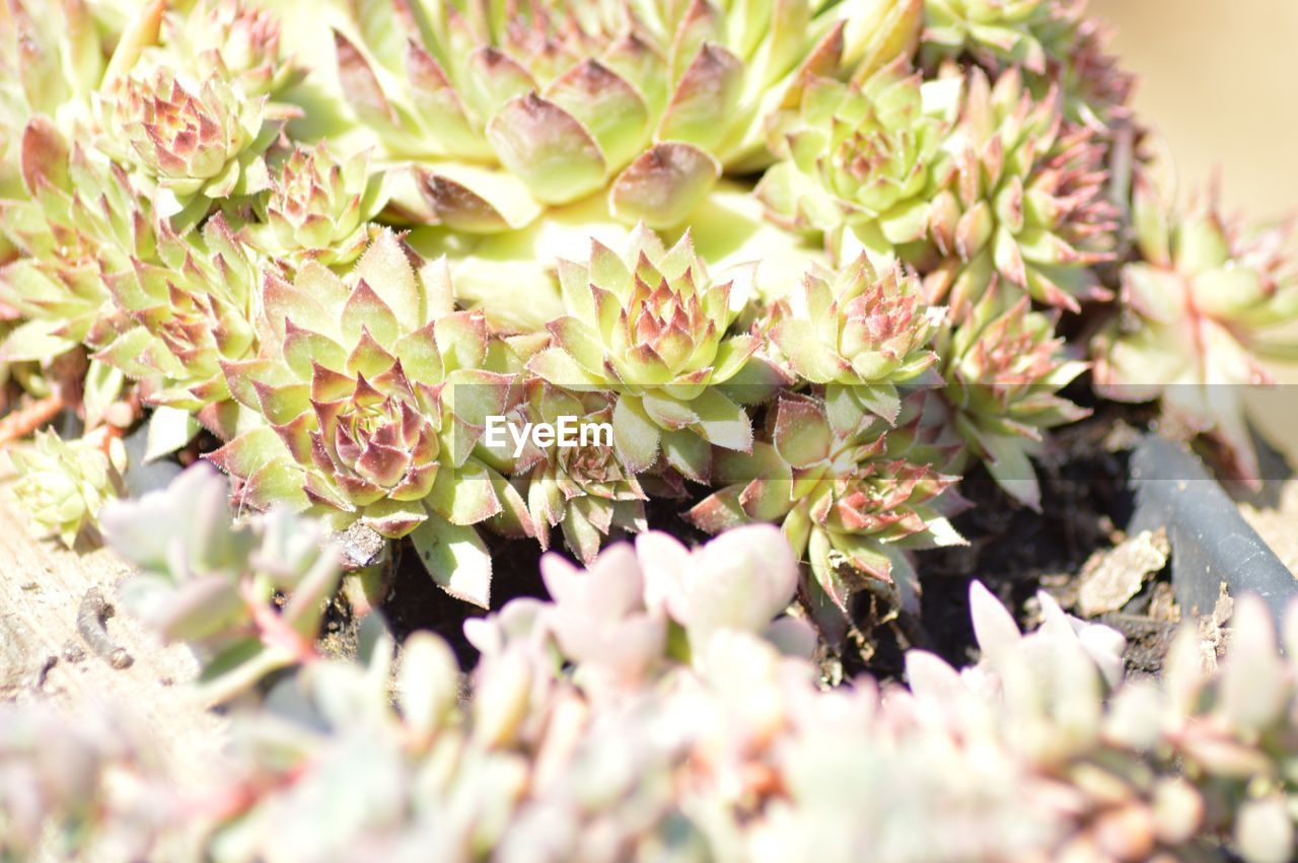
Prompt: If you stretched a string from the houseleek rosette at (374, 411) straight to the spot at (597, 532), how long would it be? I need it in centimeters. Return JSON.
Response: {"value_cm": 3.9}

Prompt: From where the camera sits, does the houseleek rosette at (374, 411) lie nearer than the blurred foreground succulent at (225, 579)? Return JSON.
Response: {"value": false}

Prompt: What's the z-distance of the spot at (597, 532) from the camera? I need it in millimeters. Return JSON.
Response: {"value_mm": 264}

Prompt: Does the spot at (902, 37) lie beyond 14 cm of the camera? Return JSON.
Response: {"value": true}

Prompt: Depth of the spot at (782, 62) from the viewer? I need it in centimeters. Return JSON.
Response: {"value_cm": 28.7}

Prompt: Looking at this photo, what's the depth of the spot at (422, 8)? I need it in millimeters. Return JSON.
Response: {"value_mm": 288}

